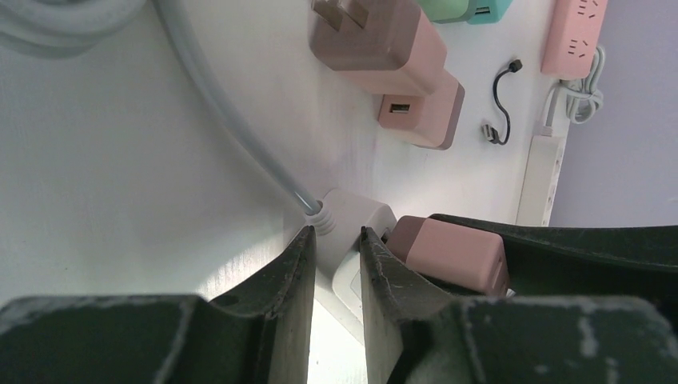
If the white power strip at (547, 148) were slid right in the camera's view with the gripper held still, would the two get closer? Answer: no
If you guide a person sharing the camera's view toward the white power strip by clock directions, with 12 straight ahead, is it closer to 9 o'clock or 3 o'clock? Answer: 3 o'clock
